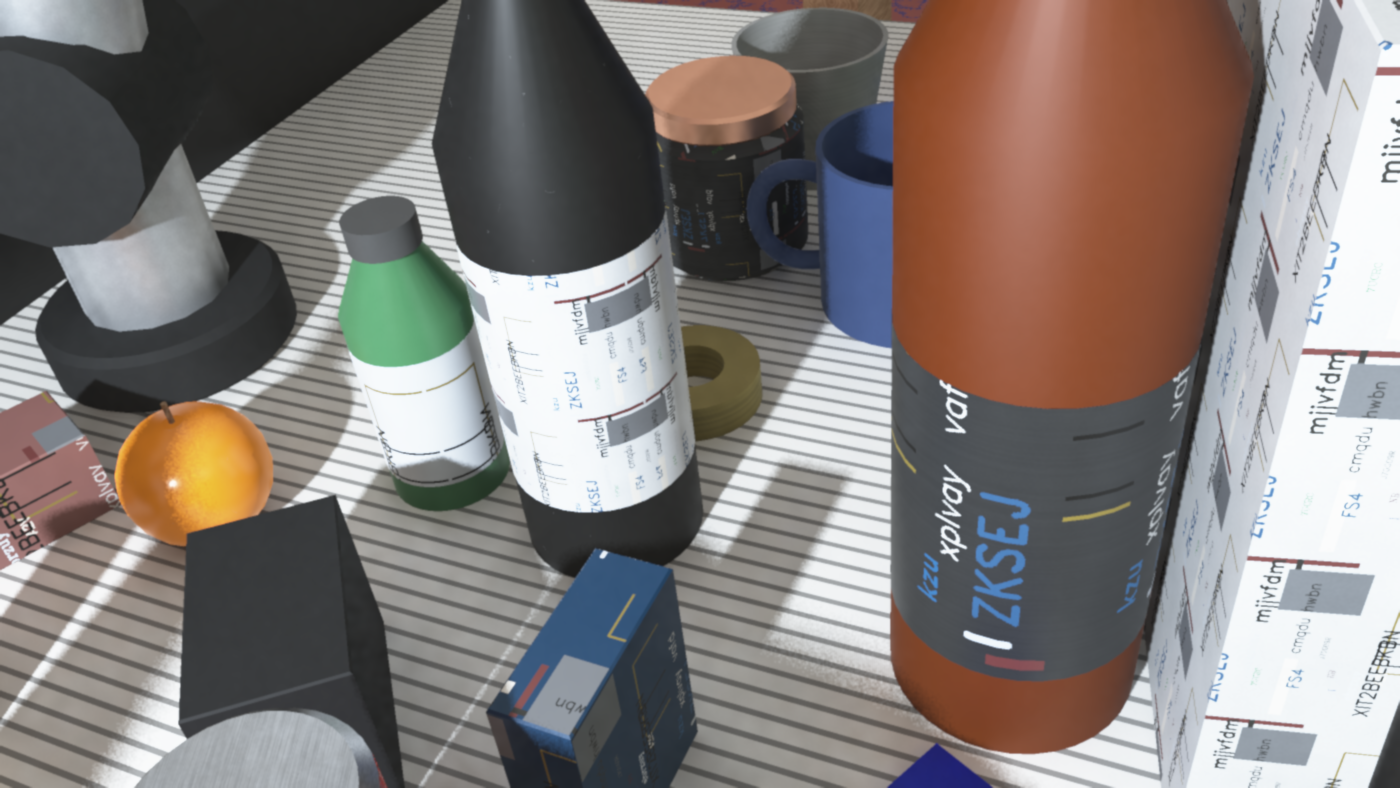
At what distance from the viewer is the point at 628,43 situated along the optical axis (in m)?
0.935

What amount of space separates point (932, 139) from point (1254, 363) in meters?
0.099

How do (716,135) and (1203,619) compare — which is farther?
(716,135)

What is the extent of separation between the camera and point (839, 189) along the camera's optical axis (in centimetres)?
57.5

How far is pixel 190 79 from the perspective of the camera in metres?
0.602

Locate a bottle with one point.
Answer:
[419, 360]

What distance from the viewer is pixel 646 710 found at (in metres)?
0.395

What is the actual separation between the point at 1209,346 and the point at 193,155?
2.211ft

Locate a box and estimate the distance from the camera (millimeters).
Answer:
[601,685], 359 millimeters

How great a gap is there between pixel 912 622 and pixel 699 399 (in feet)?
0.585

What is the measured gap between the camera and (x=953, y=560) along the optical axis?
382 mm

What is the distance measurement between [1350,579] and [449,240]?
54.5 cm

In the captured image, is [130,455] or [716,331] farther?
[716,331]

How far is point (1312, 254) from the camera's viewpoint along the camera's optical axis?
0.263 metres

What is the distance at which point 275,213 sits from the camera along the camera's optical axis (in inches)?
30.65

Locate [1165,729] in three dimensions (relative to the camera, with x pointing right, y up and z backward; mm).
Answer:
(153, -111, -408)

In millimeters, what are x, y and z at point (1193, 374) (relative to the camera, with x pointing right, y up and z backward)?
(139, 6, -350)

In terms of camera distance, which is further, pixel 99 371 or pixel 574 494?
pixel 99 371

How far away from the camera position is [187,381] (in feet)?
2.029
